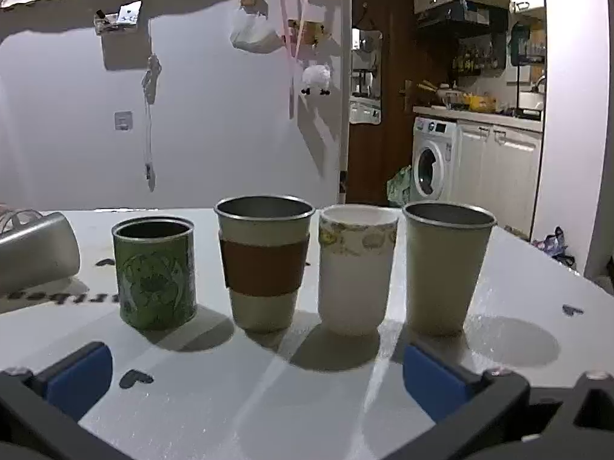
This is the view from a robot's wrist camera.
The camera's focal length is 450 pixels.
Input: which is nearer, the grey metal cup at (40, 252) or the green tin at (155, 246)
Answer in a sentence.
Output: The green tin sits closer.
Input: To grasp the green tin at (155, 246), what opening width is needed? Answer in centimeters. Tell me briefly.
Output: Approximately 6.7cm.
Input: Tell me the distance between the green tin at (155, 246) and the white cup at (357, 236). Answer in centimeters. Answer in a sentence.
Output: My estimate is 15.9cm.
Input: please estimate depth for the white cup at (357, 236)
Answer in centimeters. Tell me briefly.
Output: About 33.0cm.
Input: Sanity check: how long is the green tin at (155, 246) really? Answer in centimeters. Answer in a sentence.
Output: I'd say 10.3cm.
